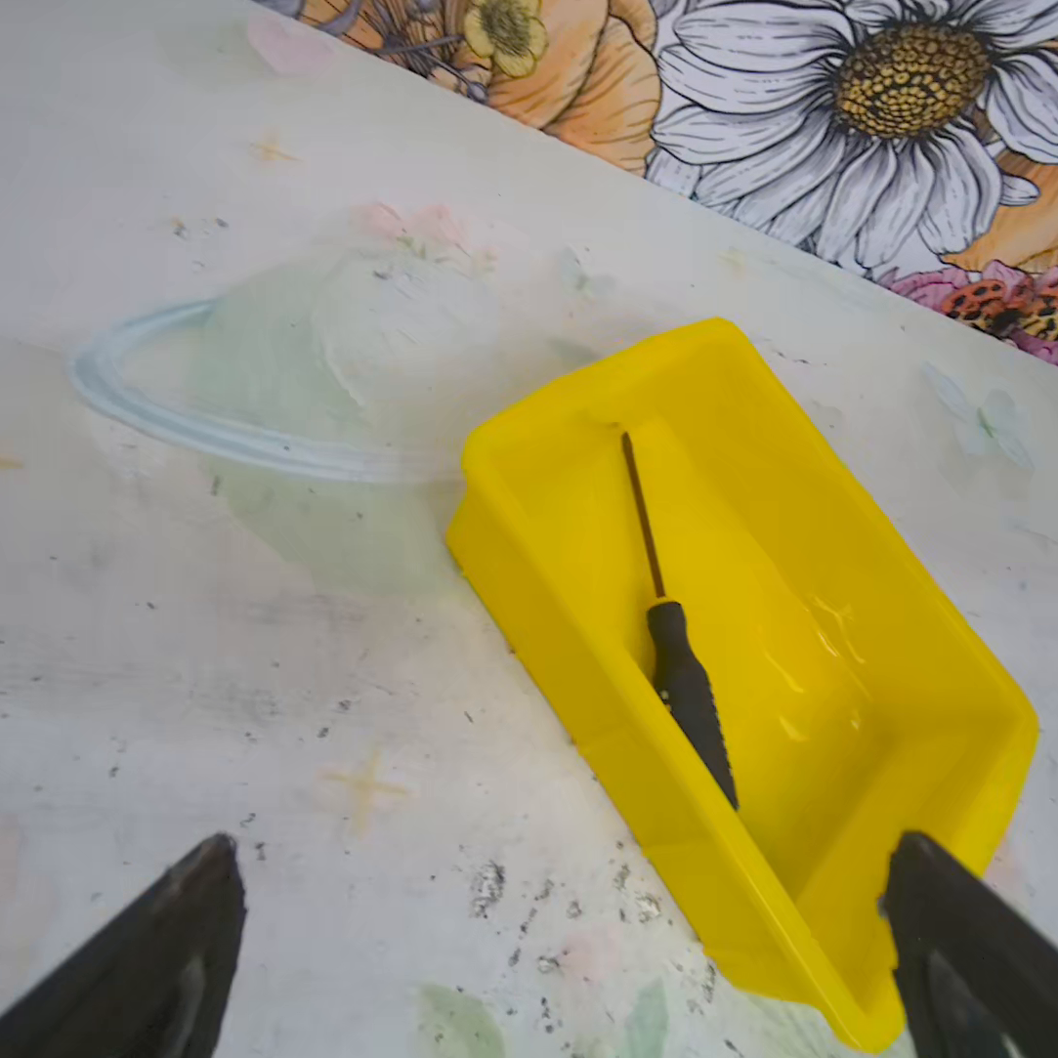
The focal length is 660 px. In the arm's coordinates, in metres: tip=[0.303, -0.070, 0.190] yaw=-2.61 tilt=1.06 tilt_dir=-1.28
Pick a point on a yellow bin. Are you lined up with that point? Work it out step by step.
Yellow bin: at (875, 712)
Going straight down, the gripper lands at: (371, 917)
Error right in the image: about 0.260 m
Error up in the image: about 0.091 m
Image right, in the arm's axes = (cos(yaw), sin(yaw)) = (cos(-2.61), sin(-2.61)) = (-0.862, -0.507)
Image up, in the arm's axes = (-sin(yaw), cos(yaw)) = (0.507, -0.862)
Move = error right * image right + error up * image up = 0.260 * (-0.862, -0.507) + 0.091 * (0.507, -0.862) = (-0.178, -0.210) m
New position = tip + move = (0.303, -0.070) + (-0.178, -0.210) = (0.125, -0.280) m
Length of the move = sqrt((-0.178)^2 + (-0.210)^2) = 0.275 m
Lined up (within 0.02 m)? 0.275 >= 0.02, so no
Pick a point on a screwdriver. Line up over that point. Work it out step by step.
Screwdriver: at (680, 680)
Going straight down, the gripper lands at: (371, 917)
Error right in the image: about 0.126 m
Error up in the image: about 0.090 m
Image right, in the arm's axes = (cos(yaw), sin(yaw)) = (cos(-2.61), sin(-2.61)) = (-0.862, -0.507)
Image up, in the arm's axes = (-sin(yaw), cos(yaw)) = (0.507, -0.862)
Move = error right * image right + error up * image up = 0.126 * (-0.862, -0.507) + 0.090 * (0.507, -0.862) = (-0.063, -0.141) m
New position = tip + move = (0.303, -0.070) + (-0.063, -0.141) = (0.240, -0.211) m
Length of the move = sqrt((-0.063)^2 + (-0.141)^2) = 0.154 m
Already lined up (within 0.02 m)? 0.154 >= 0.02, so no
